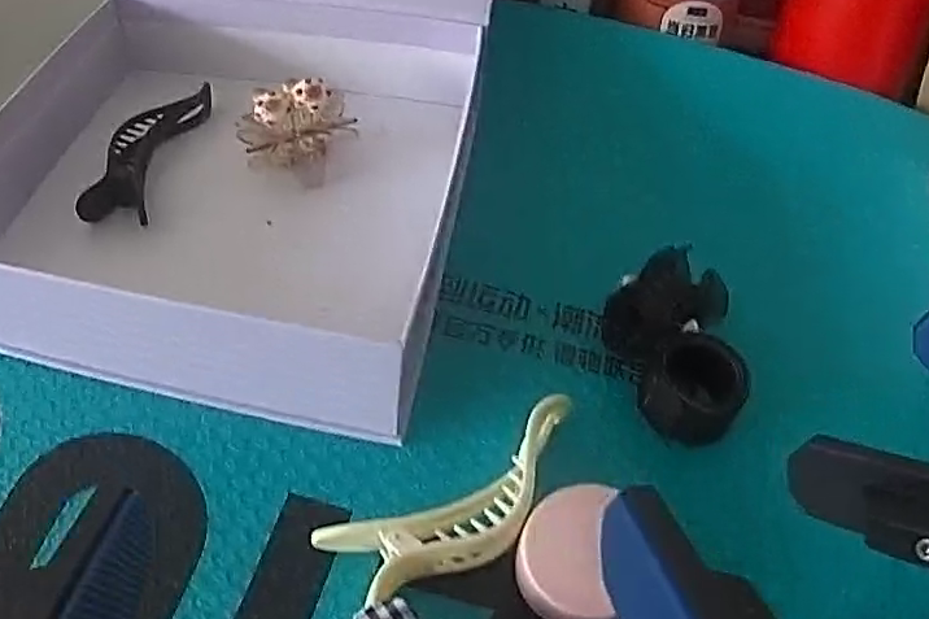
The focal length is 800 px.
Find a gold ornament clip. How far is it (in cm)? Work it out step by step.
Pixel: (291, 120)
Endpoints: (270, 165), (323, 80)
Apparent span = sqrt((323 - 270)**2 + (165 - 80)**2) = 100 px
Real span ~ 5.1 cm
Distance from the camera = focal length * real span / apparent span = 800 * 5.1 / 100 = 40.8 cm
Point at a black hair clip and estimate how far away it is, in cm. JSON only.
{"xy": [140, 156], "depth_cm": 40.8}
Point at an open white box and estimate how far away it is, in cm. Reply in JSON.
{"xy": [183, 323], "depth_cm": 28.9}
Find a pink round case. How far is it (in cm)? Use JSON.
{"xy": [566, 557], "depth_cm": 25.6}
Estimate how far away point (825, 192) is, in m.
0.420
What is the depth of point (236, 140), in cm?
43.9
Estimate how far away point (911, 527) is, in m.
0.116
